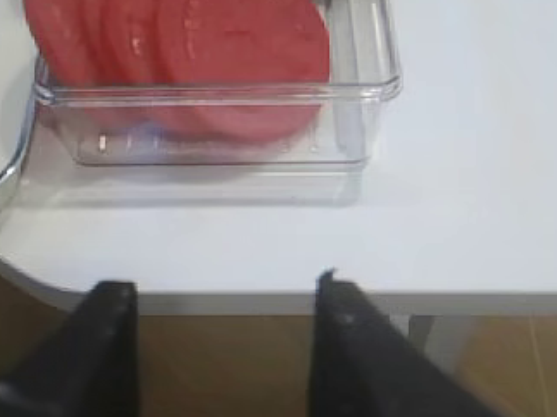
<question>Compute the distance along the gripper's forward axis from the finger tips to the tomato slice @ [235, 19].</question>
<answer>0.235 m</answer>
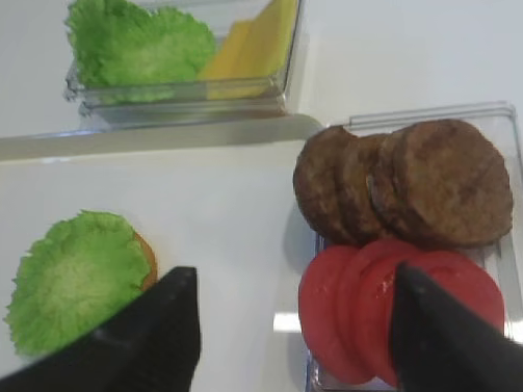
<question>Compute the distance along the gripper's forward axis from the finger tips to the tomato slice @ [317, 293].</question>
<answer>0.157 m</answer>
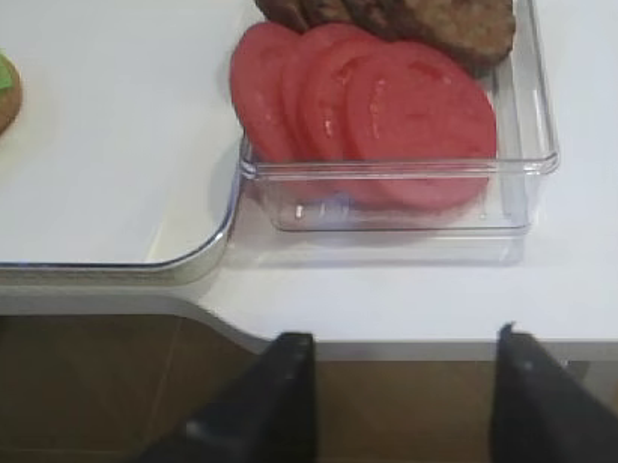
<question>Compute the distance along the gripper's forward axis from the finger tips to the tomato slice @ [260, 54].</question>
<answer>0.231 m</answer>
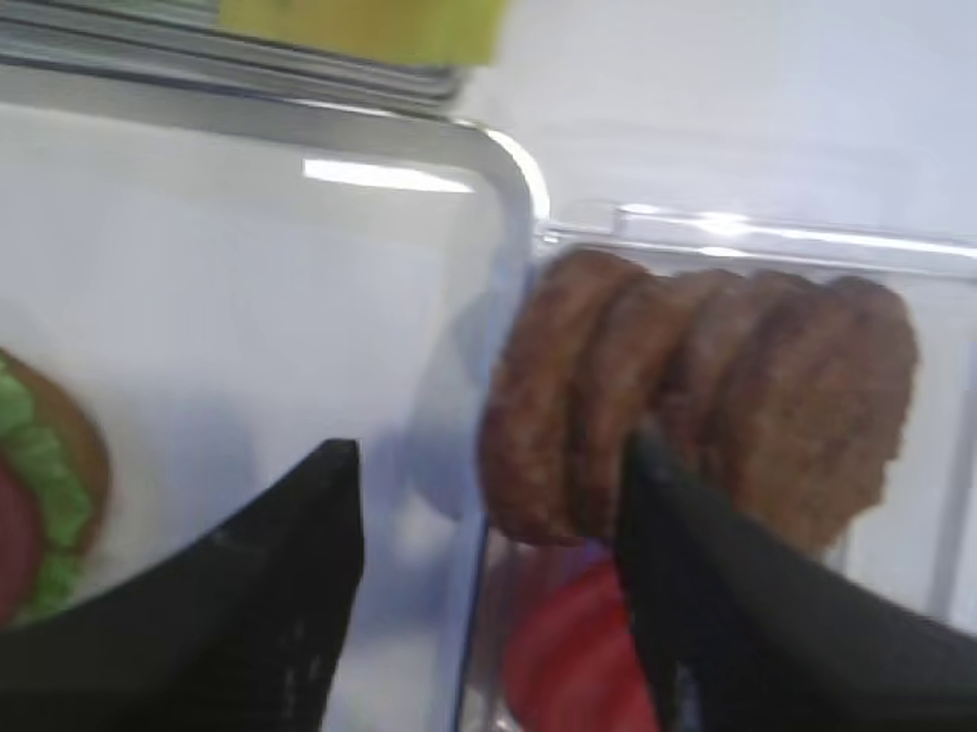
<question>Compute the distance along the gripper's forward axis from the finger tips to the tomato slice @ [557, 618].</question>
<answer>0.067 m</answer>
